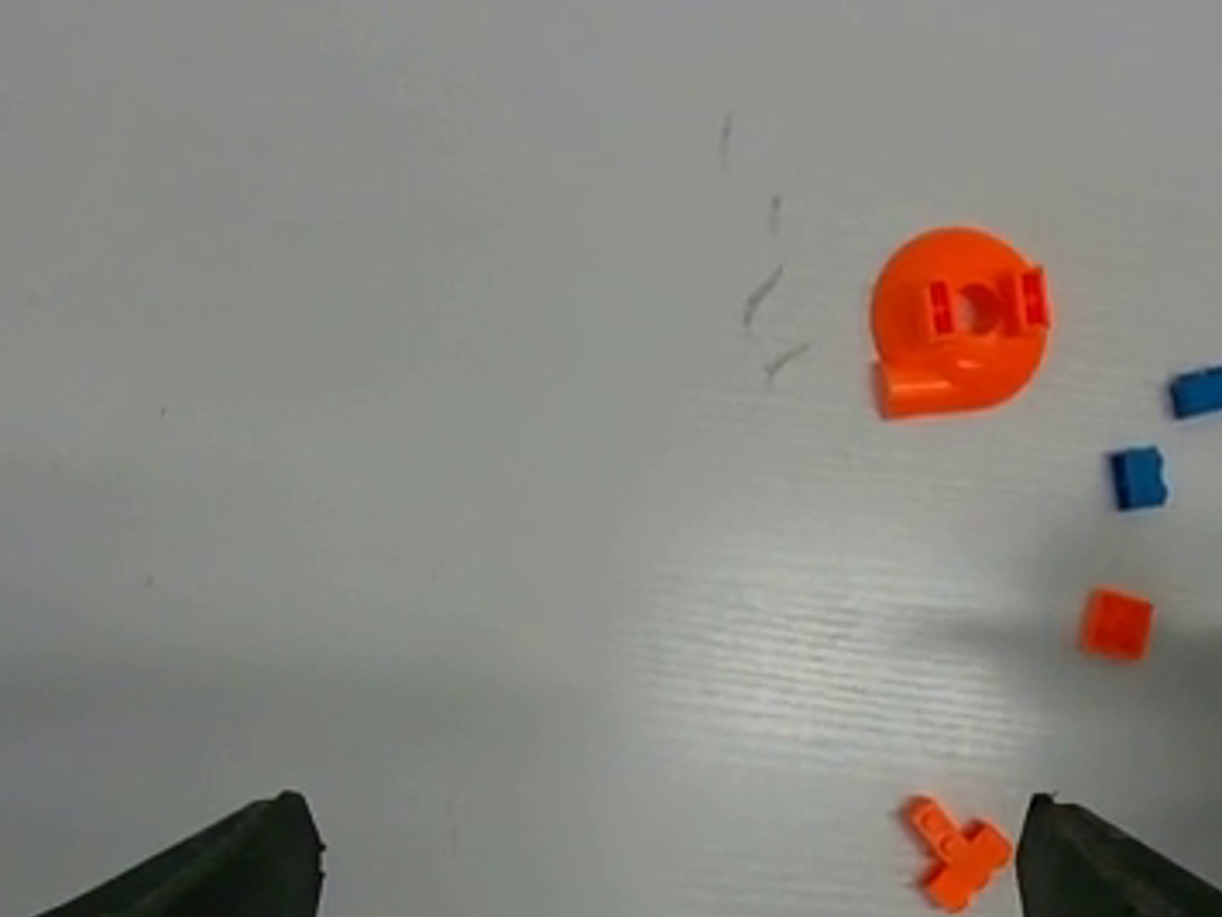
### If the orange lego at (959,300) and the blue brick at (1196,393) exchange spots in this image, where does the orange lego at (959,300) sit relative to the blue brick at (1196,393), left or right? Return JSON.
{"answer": "right"}

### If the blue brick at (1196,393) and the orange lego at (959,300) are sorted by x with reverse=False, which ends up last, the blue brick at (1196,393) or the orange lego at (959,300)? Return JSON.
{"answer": "the blue brick"}

